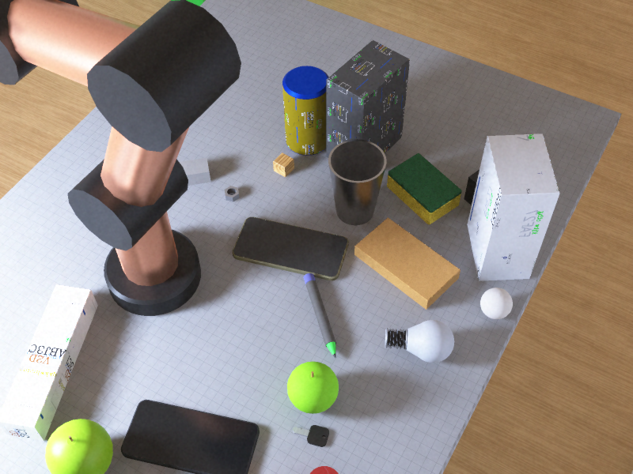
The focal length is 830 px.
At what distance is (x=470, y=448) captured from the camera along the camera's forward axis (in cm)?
178.3

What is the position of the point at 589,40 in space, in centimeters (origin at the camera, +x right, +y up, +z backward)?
(84.7, 60.9, -256.5)

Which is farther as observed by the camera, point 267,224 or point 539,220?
point 267,224

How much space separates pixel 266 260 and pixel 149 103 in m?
0.444

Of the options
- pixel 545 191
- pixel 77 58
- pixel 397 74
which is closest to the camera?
pixel 77 58

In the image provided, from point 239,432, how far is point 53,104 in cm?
172.8

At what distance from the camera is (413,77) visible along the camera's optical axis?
4.328ft

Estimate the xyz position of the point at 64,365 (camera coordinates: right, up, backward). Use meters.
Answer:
(-0.301, -0.154, -0.988)

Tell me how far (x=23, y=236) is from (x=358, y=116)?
488 mm

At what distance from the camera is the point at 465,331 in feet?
3.418

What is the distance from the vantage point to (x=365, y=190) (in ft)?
3.515

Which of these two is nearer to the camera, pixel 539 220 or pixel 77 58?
pixel 77 58

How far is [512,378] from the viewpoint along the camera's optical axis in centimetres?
188.2

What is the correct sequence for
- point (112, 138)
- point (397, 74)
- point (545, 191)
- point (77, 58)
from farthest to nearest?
1. point (397, 74)
2. point (545, 191)
3. point (112, 138)
4. point (77, 58)

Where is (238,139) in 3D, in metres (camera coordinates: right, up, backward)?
(-0.117, 0.147, -1.242)

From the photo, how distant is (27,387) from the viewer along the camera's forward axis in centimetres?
95.8

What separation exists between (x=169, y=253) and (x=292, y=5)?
60.1 cm

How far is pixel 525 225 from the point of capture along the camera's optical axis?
0.992 meters

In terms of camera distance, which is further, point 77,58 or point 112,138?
point 112,138

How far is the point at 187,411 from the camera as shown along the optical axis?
3.188 feet

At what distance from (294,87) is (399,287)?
31.0 centimetres

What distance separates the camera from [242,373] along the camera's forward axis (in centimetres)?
101.0

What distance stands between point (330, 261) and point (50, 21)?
47.1cm
